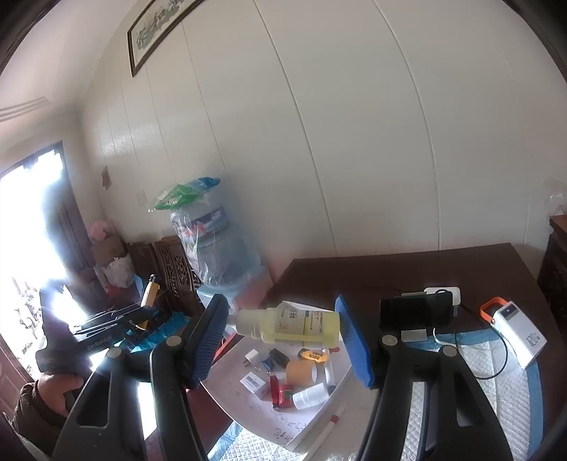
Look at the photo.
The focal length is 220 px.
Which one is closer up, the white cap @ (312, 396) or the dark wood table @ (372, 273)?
the white cap
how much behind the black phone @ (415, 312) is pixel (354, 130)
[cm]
19.8 cm
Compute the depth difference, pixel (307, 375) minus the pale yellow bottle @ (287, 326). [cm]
19.0 cm
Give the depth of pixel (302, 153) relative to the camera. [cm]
63.1 cm
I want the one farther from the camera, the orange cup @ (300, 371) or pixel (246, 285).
pixel (246, 285)
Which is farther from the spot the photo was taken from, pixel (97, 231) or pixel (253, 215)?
pixel (97, 231)
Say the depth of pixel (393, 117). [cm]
46.0 cm
